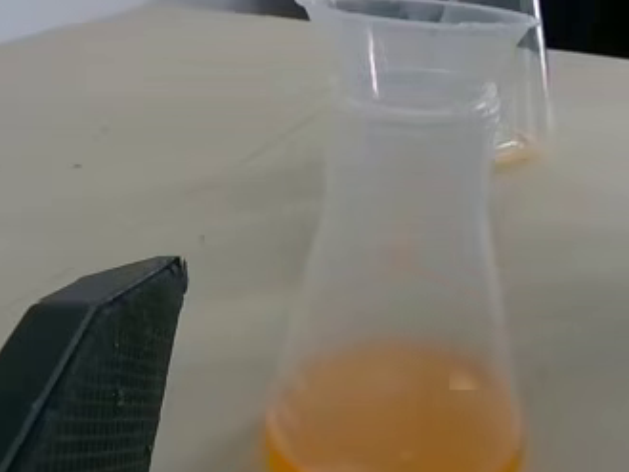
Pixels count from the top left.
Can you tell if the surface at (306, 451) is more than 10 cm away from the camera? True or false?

True.

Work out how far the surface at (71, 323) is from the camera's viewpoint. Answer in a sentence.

Looking through the camera, the surface at (71, 323) is about 7.4 cm away.

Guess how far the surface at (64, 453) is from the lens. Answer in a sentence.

The photo places the surface at (64, 453) at a depth of 6.8 cm.

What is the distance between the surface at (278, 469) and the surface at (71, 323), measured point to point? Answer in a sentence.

From the surface at (278, 469) to the surface at (71, 323) it is 18.4 cm.

